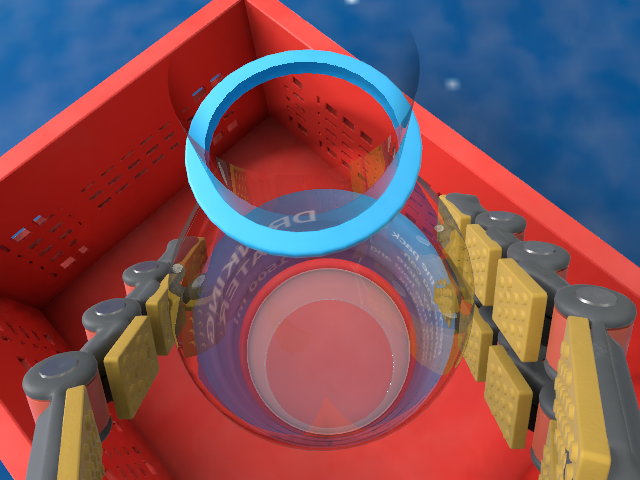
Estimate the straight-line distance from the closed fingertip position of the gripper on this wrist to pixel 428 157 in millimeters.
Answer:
187

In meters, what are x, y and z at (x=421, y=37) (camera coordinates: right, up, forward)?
(0.116, 0.232, 0.542)

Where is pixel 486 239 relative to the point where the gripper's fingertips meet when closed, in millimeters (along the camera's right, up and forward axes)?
(46, 11, -37)

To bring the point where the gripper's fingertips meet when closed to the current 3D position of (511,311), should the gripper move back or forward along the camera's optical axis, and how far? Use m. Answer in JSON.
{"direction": "back", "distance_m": 0.057}

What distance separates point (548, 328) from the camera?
0.11 m

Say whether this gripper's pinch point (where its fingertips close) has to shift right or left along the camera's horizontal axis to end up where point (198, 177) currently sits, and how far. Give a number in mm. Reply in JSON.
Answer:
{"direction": "left", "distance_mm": 18}

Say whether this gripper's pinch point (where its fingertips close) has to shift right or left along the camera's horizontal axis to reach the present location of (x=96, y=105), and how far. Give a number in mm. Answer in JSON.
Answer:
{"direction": "left", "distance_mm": 155}

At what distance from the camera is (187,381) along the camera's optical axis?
40.2cm

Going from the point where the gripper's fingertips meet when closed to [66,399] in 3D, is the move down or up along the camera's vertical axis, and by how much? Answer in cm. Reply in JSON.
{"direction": "down", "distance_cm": 2.1}

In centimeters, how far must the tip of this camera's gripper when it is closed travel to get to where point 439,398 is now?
27.1

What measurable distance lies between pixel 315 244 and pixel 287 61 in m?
0.03

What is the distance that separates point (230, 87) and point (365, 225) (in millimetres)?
30

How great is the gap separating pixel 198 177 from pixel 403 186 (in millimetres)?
28

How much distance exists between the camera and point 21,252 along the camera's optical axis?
0.36 m

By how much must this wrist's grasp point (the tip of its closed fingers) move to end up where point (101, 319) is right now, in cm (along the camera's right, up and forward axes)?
(-5.8, -1.0, -4.5)

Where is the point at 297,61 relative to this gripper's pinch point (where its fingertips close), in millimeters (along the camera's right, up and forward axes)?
(-4, 38, -96)

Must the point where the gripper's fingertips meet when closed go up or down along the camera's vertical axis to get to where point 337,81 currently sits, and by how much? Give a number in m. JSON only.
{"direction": "up", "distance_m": 0.126}

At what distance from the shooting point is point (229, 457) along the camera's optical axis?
0.38m

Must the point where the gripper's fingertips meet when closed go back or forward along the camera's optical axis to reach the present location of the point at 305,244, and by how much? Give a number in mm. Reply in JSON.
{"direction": "back", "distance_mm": 107}

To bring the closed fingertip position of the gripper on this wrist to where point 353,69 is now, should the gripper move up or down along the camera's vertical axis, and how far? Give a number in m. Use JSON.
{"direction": "up", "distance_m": 0.037}
